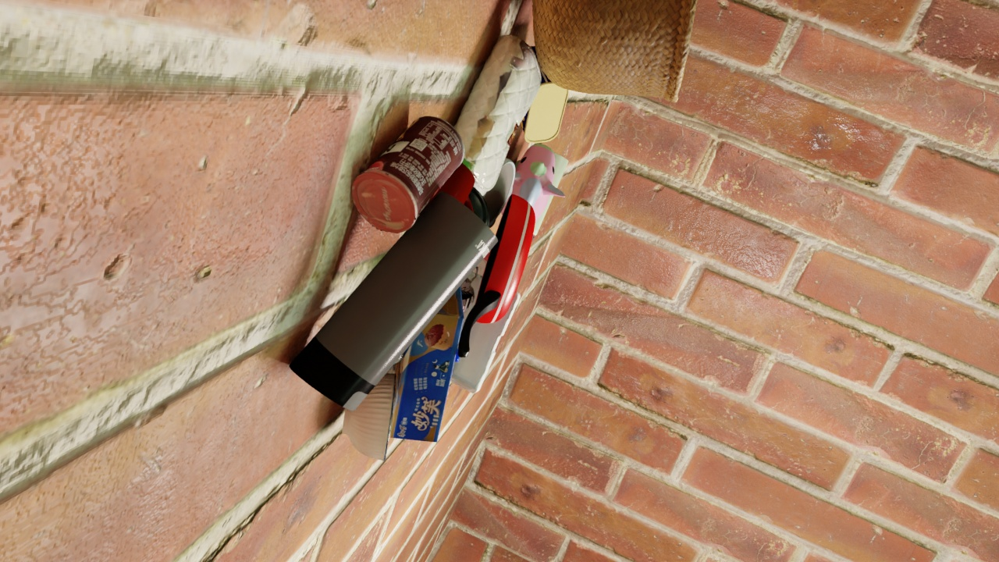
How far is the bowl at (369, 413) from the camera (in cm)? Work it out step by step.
Edges: (392, 370), (381, 460)
True span parallel to the image plane ~ 12.4 cm
Span in the image = sqrt((392 - 381)**2 + (460 - 370)**2) = 91 px
Focal length ~ 720 px
Distance = focal length * true span / span in the image = 720 * 12.4 / 91 = 98.1 cm
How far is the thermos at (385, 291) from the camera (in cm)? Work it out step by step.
Edges: (473, 213), (318, 392)
True span parallel to the image plane ~ 25.0 cm
Span in the image = sqrt((473 - 318)**2 + (392 - 213)**2) = 237 px
Distance = focal length * true span / span in the image = 720 * 25.0 / 237 = 75.9 cm
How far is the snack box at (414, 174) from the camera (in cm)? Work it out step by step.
Edges: (365, 219), (455, 129)
True span parallel to the image plane ~ 13.2 cm
Span in the image = sqrt((455 - 365)**2 + (219 - 129)**2) = 127 px
Distance = focal length * true span / span in the image = 720 * 13.2 / 127 = 74.8 cm
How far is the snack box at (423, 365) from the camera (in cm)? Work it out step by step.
Edges: (458, 289), (422, 440)
True span parallel to the image plane ~ 21.7 cm
Span in the image = sqrt((458 - 422)**2 + (440 - 289)**2) = 155 px
Distance = focal length * true span / span in the image = 720 * 21.7 / 155 = 100.8 cm
